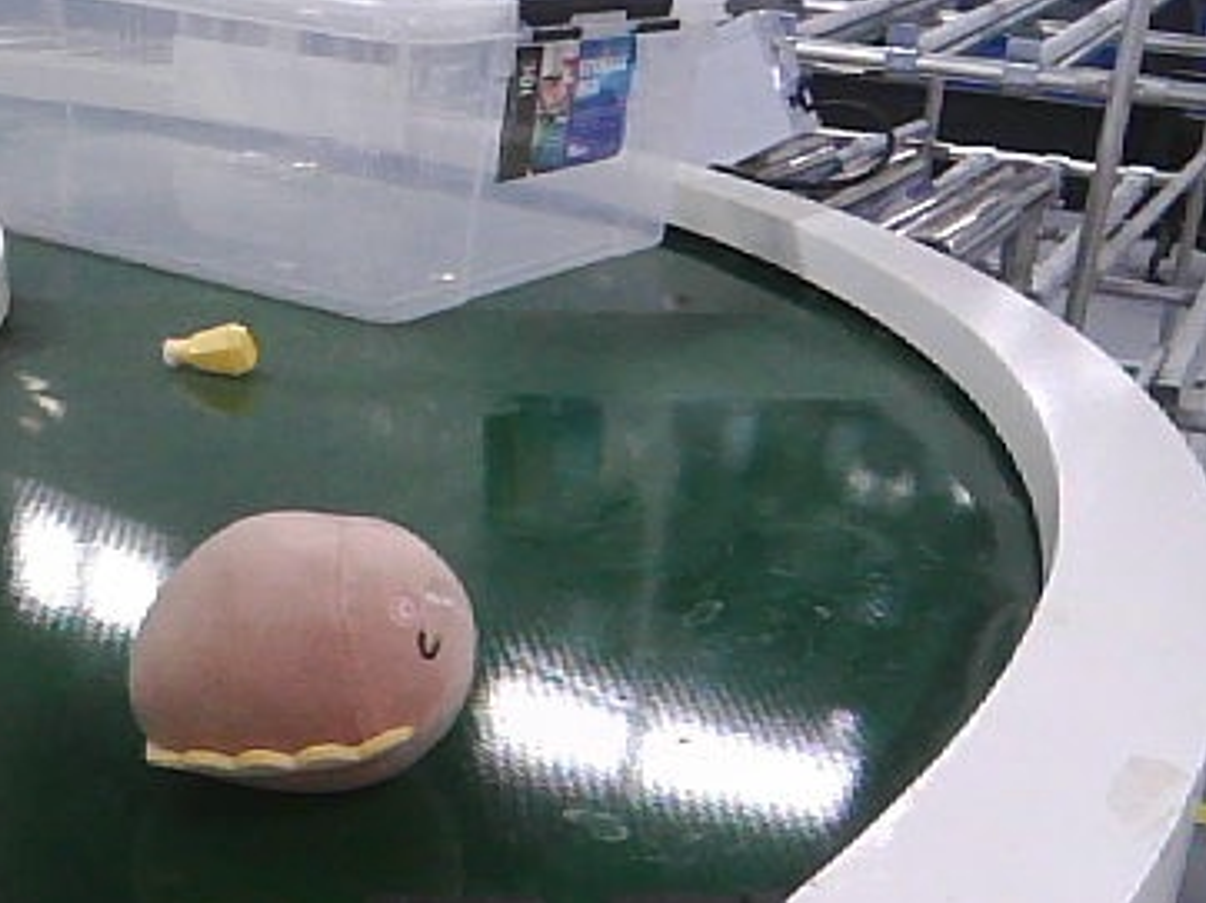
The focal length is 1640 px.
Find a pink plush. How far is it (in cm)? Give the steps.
Pixel: (304, 654)
Edge pixels: (139, 638), (474, 666)
Size in the image = √((474 - 139)² + (666 - 638)²) = 336 px
Real size ≈ 8.9 cm
Depth = focal length · real size / size in the image = 1640 · 8.9 / 336 = 43.4 cm
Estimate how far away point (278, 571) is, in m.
0.431
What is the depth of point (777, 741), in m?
0.501
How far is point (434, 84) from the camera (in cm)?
87.0
